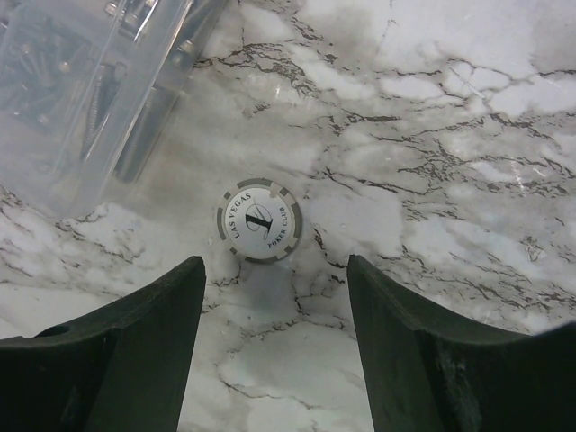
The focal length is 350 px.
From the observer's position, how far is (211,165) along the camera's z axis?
165 mm

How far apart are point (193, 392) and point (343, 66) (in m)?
0.182

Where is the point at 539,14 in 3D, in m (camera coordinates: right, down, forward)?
(0.093, -0.076, 0.130)

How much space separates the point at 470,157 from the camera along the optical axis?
0.145 meters

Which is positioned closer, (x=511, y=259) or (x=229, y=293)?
(x=511, y=259)

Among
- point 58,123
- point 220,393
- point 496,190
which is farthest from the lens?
point 220,393

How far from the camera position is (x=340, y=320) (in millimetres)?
170

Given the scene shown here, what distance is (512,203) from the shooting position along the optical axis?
14.5 centimetres

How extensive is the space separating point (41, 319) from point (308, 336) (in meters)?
0.155

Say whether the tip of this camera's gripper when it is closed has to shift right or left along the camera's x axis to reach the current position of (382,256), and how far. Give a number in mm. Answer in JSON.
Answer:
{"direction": "right", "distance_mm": 48}

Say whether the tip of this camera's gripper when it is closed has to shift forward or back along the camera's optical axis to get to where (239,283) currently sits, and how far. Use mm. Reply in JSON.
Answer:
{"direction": "forward", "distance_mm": 26}

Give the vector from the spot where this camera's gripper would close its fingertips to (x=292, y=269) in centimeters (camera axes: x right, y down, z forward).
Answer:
(0.7, 0.5, 1.9)

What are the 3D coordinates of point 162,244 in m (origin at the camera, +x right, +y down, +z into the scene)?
(-0.064, 0.013, 0.178)

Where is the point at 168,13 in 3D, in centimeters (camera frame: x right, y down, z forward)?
(-4.1, -6.9, 11.8)

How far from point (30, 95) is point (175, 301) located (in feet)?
0.442

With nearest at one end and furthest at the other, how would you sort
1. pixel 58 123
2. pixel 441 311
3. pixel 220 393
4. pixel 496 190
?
pixel 441 311 → pixel 496 190 → pixel 58 123 → pixel 220 393

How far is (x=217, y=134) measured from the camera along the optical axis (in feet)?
0.529

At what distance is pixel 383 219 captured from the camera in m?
0.156

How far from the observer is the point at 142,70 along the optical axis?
124mm

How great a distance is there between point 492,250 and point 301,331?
94 millimetres

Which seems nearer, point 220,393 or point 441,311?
point 441,311

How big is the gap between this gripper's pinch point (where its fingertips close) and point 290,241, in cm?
1.9

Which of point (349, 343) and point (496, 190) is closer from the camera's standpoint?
point (496, 190)

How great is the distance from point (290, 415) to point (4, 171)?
0.190 m

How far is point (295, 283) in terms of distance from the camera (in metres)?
0.169

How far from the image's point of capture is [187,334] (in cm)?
12.3

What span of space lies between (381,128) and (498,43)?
53 mm
